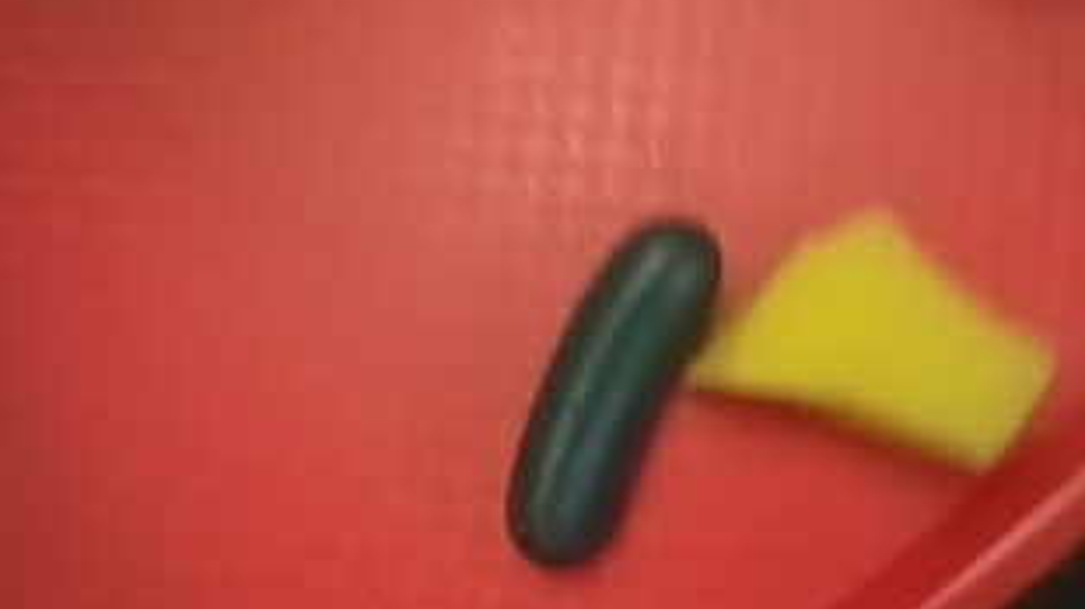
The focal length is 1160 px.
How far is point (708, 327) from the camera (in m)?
0.23
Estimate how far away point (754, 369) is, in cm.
20.5
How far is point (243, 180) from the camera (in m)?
0.23
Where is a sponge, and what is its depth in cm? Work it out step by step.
Pixel: (862, 337)
Edges: (767, 281), (993, 464)
Apparent size = √((993 - 767)² + (464 - 281)²) = 291 px
True size ≈ 5.1 cm
Distance from the camera = focal length · true size / apparent size = 1160 · 5.1 / 291 = 20.3 cm
